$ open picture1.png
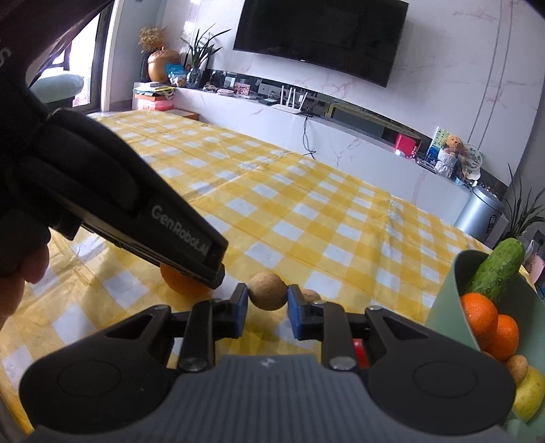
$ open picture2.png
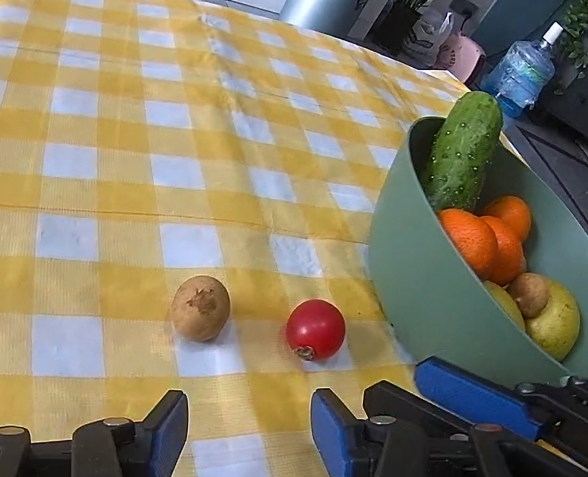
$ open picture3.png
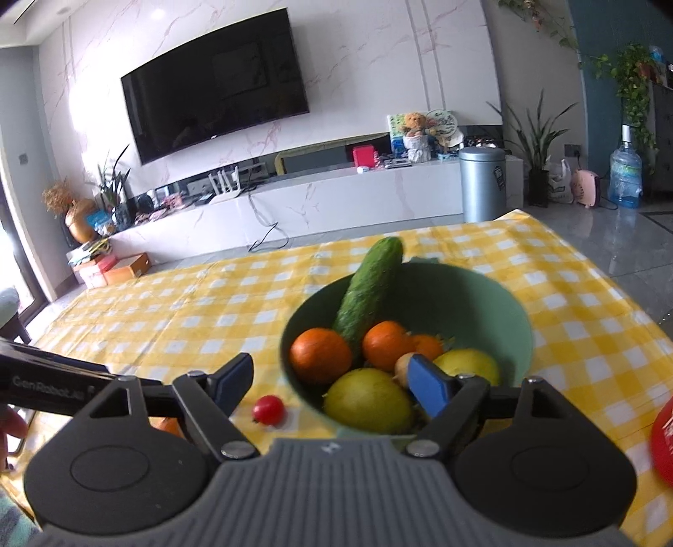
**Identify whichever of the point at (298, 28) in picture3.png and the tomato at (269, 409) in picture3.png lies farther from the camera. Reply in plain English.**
Between the point at (298, 28) in picture3.png and the tomato at (269, 409) in picture3.png, the more distant from the lens is the point at (298, 28) in picture3.png.

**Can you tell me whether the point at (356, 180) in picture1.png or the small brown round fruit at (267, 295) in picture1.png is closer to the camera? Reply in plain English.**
Between the point at (356, 180) in picture1.png and the small brown round fruit at (267, 295) in picture1.png, the one that comes first in depth is the small brown round fruit at (267, 295) in picture1.png.

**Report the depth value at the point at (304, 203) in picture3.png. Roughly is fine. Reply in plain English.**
The distance from the camera to the point at (304, 203) in picture3.png comes out to 1733 millimetres.

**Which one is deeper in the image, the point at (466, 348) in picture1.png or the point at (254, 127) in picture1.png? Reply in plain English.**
Ranking the point at (254, 127) in picture1.png and the point at (466, 348) in picture1.png by depth, the farther comes out as the point at (254, 127) in picture1.png.

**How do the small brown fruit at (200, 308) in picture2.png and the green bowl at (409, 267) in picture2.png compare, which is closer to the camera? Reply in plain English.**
Looking at the small brown fruit at (200, 308) in picture2.png and the green bowl at (409, 267) in picture2.png, the camera sits closer to the small brown fruit.

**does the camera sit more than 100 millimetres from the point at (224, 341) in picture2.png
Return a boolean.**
True

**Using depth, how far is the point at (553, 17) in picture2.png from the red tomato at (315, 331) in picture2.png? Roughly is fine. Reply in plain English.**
A string stretched from the point at (553, 17) in picture2.png to the red tomato at (315, 331) in picture2.png would measure 2882 millimetres.

